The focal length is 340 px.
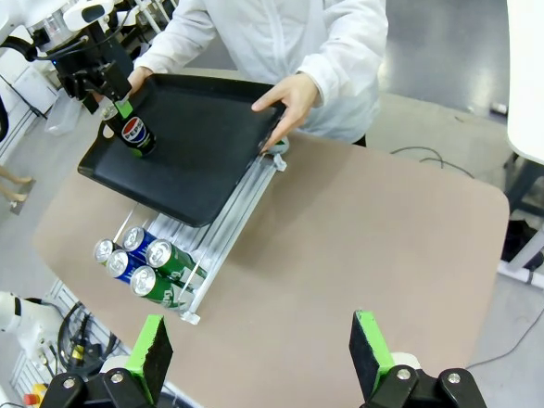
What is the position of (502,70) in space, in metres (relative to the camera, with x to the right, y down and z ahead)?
(1.522, -0.889, 1.742)

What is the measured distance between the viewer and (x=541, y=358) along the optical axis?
3.352 ft

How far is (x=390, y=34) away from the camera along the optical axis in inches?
85.54

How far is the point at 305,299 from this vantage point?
0.569 meters

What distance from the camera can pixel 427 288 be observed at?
51.2cm

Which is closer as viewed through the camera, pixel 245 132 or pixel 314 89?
pixel 314 89

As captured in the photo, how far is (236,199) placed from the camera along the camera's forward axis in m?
0.708

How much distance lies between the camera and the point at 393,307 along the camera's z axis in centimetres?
51.6

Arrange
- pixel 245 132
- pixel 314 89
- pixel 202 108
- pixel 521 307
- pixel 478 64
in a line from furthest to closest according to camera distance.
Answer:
pixel 478 64 → pixel 521 307 → pixel 202 108 → pixel 245 132 → pixel 314 89

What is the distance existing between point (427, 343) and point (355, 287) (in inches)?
6.19

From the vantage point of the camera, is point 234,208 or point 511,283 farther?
point 511,283

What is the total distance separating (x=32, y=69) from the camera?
3.002 meters

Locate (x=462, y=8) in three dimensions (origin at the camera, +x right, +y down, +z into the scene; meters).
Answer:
(1.563, -1.609, 2.128)

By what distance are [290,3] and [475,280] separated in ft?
2.040

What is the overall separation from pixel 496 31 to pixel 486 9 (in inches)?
13.24

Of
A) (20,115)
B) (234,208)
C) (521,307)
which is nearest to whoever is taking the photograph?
(234,208)

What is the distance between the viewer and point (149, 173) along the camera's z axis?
0.598 m

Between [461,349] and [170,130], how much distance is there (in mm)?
658

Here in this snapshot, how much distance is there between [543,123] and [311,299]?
2.160 ft

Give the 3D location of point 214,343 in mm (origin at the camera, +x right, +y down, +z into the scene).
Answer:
(-105, 255, 576)

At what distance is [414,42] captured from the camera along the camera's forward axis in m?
2.067

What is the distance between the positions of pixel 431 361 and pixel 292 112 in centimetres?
44.8

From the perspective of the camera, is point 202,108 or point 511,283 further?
point 511,283
